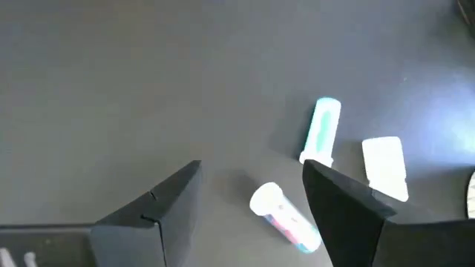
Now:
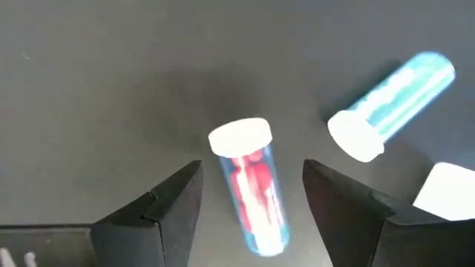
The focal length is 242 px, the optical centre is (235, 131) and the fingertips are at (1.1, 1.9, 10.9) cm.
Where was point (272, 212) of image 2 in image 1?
[304, 224]
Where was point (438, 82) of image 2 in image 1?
[336, 109]
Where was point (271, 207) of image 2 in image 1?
[302, 222]
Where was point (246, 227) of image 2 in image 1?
[295, 241]
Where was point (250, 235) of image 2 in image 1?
[299, 244]
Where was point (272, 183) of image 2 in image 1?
[294, 210]
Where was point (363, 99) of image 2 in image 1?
[307, 135]
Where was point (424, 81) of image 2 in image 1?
[330, 110]
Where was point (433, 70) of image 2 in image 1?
[330, 104]
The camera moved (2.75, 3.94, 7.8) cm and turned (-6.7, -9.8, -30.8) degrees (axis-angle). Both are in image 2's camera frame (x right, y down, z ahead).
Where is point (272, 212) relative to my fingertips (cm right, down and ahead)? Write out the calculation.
Same point in image 1: (304, 224)
Lens distortion: small
Corrected for the turn = (304, 224) rotated by (6.7, 9.8, 30.8) degrees = (293, 230)
Shift in x = 293 - 272 = 21 px
Pixels from centre = 293 - 235 = 58 px
Depth = (focal length * move right - pixels from centre * move ahead) / shift = (242 * 2.75 - 58 * 7.8) / 21 = (665.5 - 452.4) / 21 = 213.1 / 21 = 10.1 cm
Right of the camera = (x - centre x) * depth / focal length = (272 - 235) * 10.1 / 242 = 1.5 cm
Down from the camera = (y - centre y) * depth / focal length = (212 - 131) * 10.1 / 242 = 3.4 cm
Offset = (right, down, depth) - fingertips = (1.5, 3.4, 10.1) - (1.1, 1.9, 10.9) = (0.4, 1.5, -0.8) cm
Would closing now pinch that exact spot? maybe
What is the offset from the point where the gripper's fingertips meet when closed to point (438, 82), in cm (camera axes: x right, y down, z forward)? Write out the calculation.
Same point in image 1: (336, 109)
Lens distortion: small
Corrected for the turn = (336, 109) rotated by (6.7, 9.8, 30.8) degrees = (392, 150)
Shift in y = 150 - 82 = 68 px
Pixels from centre = 150 - 131 = 19 px
Depth = (focal length * move down - pixels from centre * move ahead) / shift = (242 * 3.94 - 19 * 7.8) / 68 = (953.48 - 148.2) / 68 = 805.28 / 68 = 11.8 cm
Right of the camera = (x - centre x) * depth / focal length = (438 - 235) * 11.8 / 242 = 9.9 cm
Down from the camera = (y - centre y) * depth / focal length = (82 - 131) * 11.8 / 242 = -2.4 cm
Offset = (right, down, depth) - fingertips = (9.9, -2.4, 11.8) - (1.1, 1.9, 10.9) = (8.8, -4.3, 0.9) cm
Would closing now pinch that exact spot? no
